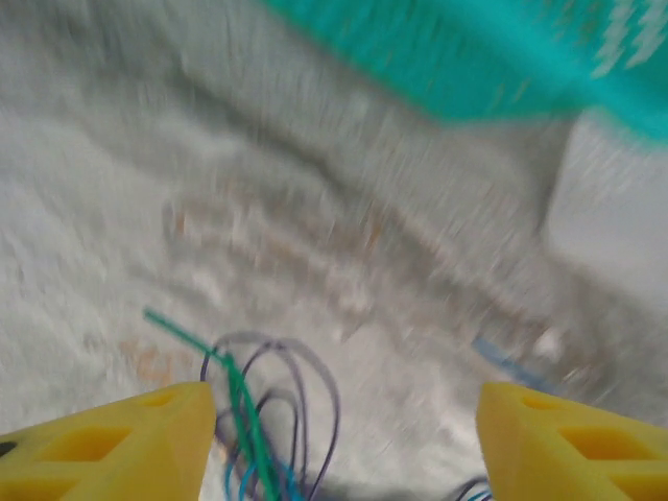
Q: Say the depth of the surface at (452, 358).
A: Approximately 219 mm.
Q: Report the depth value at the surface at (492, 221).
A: Approximately 235 mm.
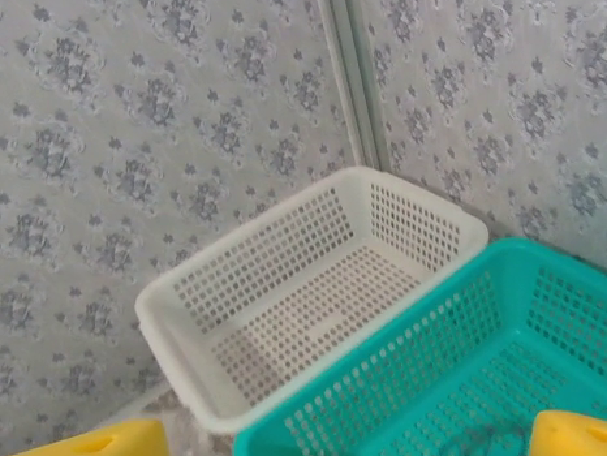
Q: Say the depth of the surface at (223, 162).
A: Approximately 615 mm.
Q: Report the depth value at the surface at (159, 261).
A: Approximately 623 mm.
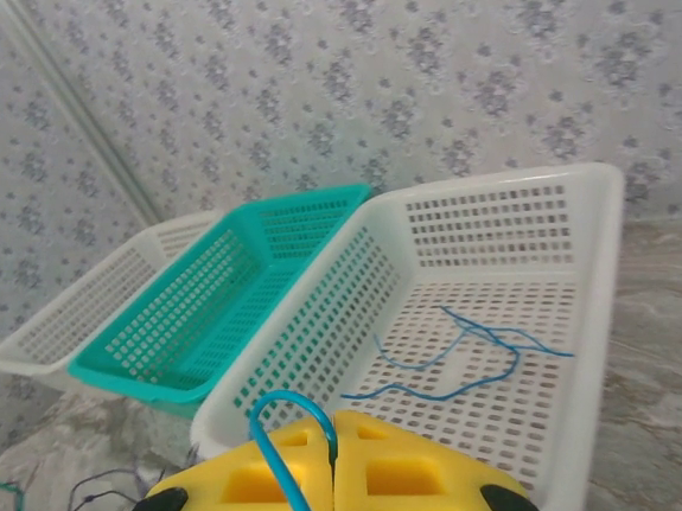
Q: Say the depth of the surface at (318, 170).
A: Approximately 662 mm.
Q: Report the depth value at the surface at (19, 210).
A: Approximately 712 mm.
